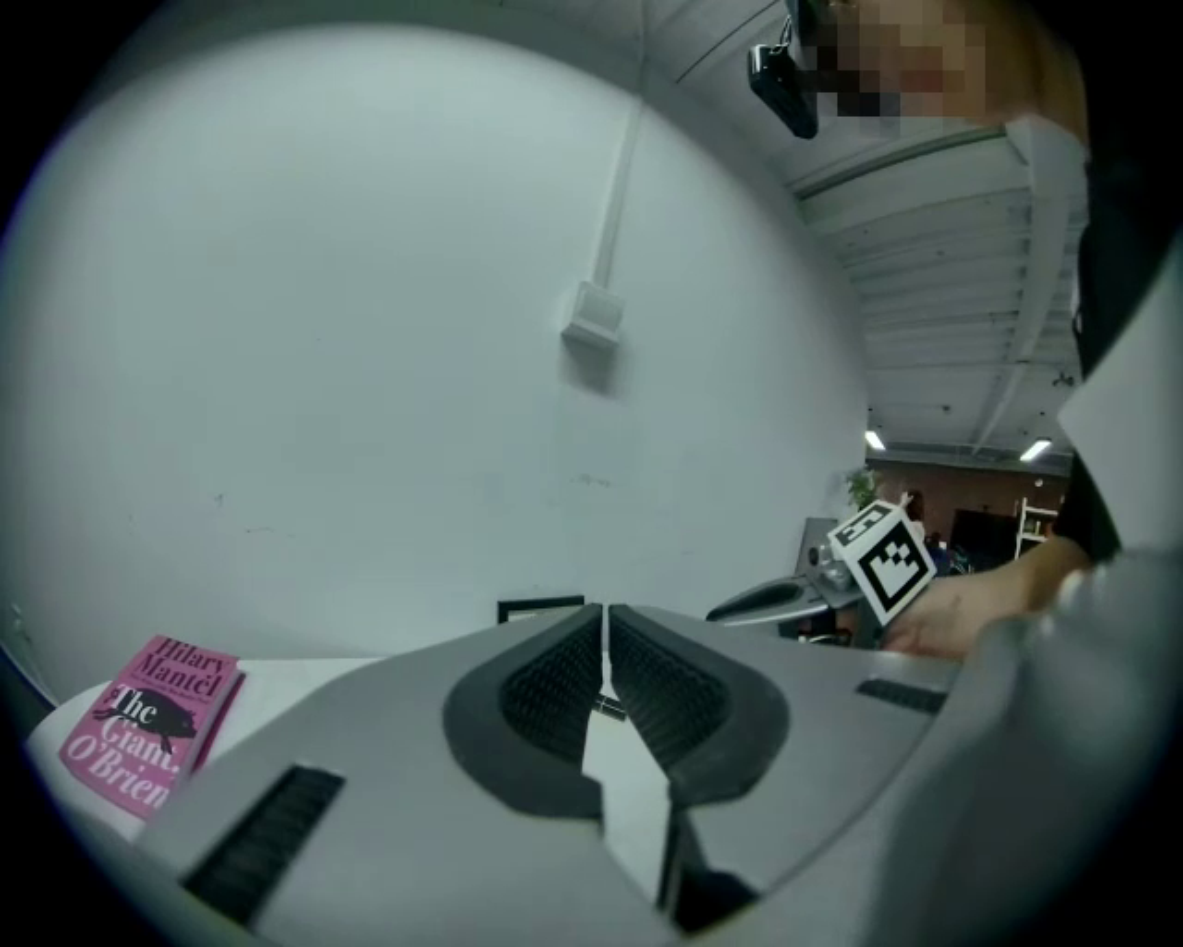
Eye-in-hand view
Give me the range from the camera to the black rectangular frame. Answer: about 400 mm
